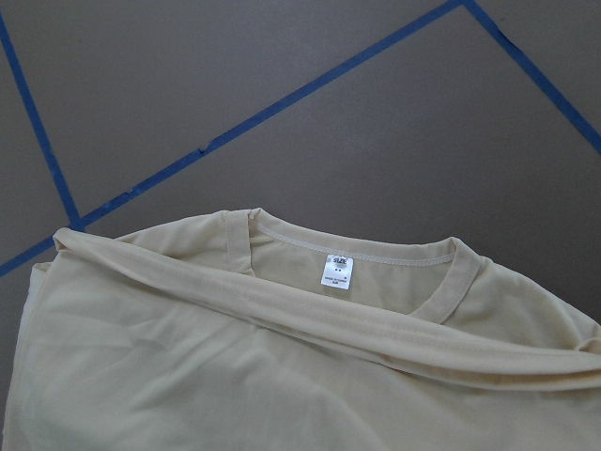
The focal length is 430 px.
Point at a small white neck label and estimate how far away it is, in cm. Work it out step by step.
Pixel: (338, 271)
Edges: (334, 287), (340, 256)
Size in the image = √((340 - 334)² + (287 - 256)²) = 32 px
Actual size ≈ 2.4 cm
Distance from the camera = focal length · actual size / size in the image = 430 · 2.4 / 32 = 32.2 cm
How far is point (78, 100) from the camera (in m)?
0.42
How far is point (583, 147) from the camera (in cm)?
32.5
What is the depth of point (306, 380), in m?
0.31
